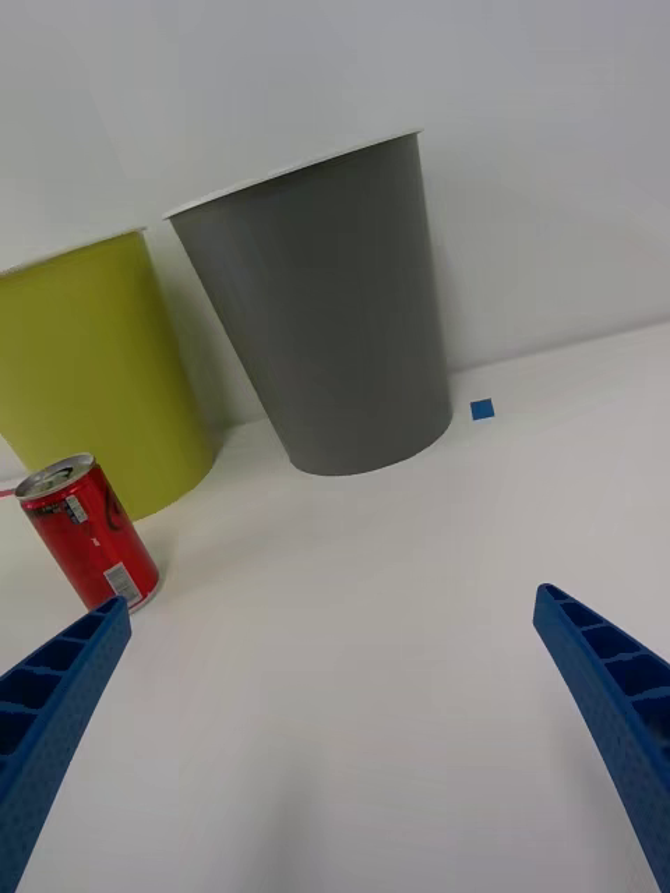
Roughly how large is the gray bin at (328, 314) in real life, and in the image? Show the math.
Real size ≈ 23.2 cm
Edge pixels: (289, 167), (383, 468)
Apparent size = sqrt((383 - 289)^2 + (468 - 167)^2) = 315 px
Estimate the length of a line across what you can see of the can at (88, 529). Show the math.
Real size ≈ 11.3 cm
Edge pixels: (43, 468), (142, 604)
Apparent size = sqrt((142 - 43)^2 + (604 - 468)^2) = 168 px
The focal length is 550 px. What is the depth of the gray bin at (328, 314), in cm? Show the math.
Distance from the camera = focal length * real size / apparent size = 550 * 23.2 / 315 = 40.5 cm
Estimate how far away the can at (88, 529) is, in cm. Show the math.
Distance from the camera = focal length * real size / apparent size = 550 * 11.3 / 168 = 37.0 cm
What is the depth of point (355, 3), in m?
0.445
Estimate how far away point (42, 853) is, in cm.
23.7
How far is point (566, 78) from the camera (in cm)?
45.7
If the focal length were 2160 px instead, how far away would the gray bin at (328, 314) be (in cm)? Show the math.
Distance from the camera = focal length * real size / apparent size = 2160 * 23.2 / 315 = 159.1 cm
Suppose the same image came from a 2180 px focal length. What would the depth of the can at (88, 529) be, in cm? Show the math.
Distance from the camera = focal length * real size / apparent size = 2180 * 11.3 / 168 = 146.6 cm
